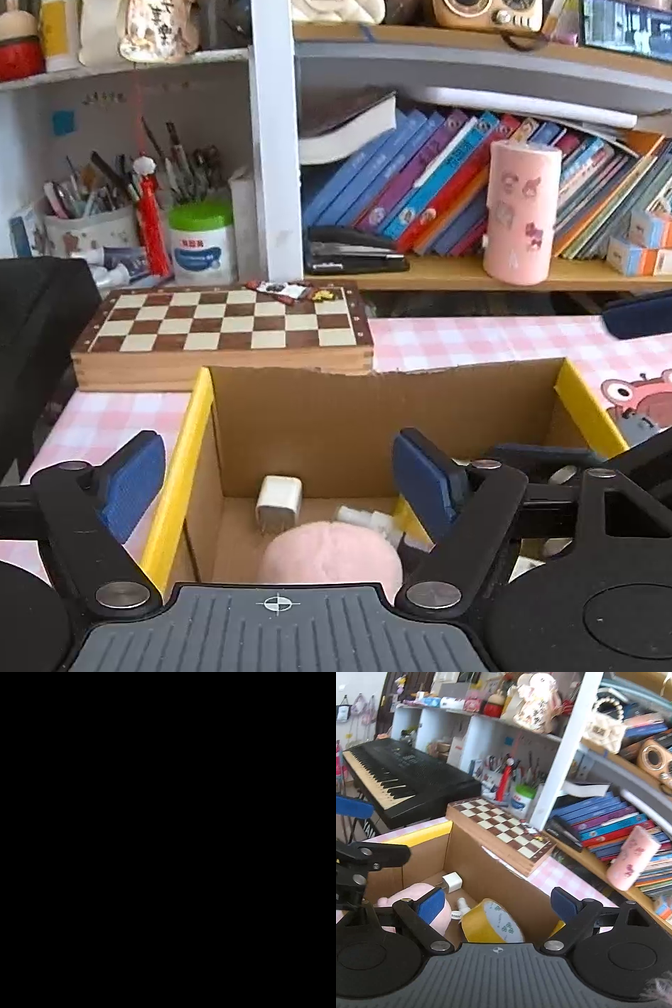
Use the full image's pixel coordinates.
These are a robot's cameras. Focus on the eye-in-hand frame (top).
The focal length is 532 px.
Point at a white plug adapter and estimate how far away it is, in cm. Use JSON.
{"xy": [277, 501], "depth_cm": 33.2}
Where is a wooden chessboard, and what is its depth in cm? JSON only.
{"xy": [226, 329], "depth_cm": 50.6}
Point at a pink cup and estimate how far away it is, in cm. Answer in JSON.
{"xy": [520, 211], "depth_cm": 55.4}
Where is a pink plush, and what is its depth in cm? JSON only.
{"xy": [330, 552], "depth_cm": 23.4}
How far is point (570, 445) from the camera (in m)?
0.284
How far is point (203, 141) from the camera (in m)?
0.785
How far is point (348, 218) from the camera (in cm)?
65.3
